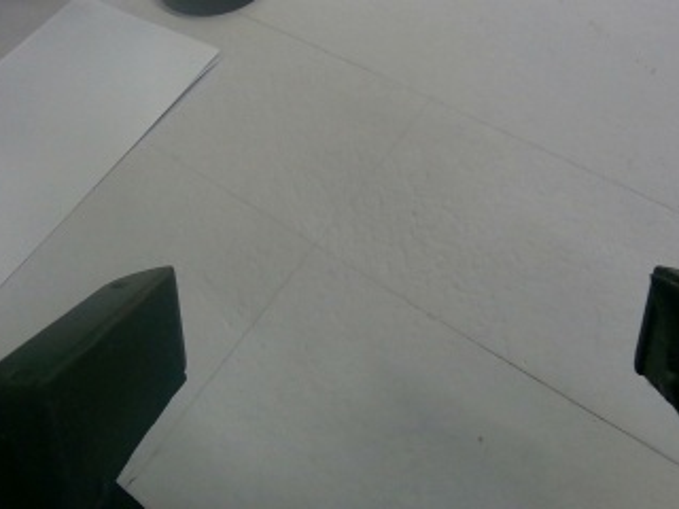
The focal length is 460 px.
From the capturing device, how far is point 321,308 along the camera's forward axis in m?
0.179

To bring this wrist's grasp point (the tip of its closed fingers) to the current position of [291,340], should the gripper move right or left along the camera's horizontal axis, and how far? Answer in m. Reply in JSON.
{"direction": "left", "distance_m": 0.033}

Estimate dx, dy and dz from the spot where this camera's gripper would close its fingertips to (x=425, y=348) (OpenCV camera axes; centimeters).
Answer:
(1.6, 2.8, 5.6)

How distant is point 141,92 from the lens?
0.775 ft

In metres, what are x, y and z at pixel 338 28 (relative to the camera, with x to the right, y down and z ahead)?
(0.000, -0.119, 0.243)

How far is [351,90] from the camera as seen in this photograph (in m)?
0.224

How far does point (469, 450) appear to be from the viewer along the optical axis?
152 millimetres

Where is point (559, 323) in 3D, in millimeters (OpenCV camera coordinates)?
(81, 26, 166)

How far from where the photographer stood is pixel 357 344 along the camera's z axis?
0.171 m

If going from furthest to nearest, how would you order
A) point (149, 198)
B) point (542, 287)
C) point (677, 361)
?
point (149, 198)
point (542, 287)
point (677, 361)

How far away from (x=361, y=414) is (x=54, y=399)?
11.7 cm

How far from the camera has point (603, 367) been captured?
0.517ft

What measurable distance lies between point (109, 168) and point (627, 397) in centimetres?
23.3

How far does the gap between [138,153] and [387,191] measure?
0.118m

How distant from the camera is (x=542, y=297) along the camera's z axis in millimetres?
171

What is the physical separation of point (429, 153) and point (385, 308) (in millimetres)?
75

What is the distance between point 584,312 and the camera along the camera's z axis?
0.167m

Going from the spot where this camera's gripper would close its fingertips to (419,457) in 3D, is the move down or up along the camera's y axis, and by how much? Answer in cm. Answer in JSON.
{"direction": "down", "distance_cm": 6.2}

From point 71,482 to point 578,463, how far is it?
0.147 meters

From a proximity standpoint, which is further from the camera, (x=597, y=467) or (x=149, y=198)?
(x=149, y=198)

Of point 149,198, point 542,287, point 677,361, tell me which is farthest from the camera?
point 149,198

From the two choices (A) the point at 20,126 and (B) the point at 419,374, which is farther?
(A) the point at 20,126

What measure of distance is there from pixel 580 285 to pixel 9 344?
8.77 inches

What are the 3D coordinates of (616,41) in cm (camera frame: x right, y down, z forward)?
(13.8, -10.7, 22.1)

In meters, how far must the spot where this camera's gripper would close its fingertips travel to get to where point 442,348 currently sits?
0.066

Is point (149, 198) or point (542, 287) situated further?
point (149, 198)

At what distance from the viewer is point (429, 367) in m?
0.165
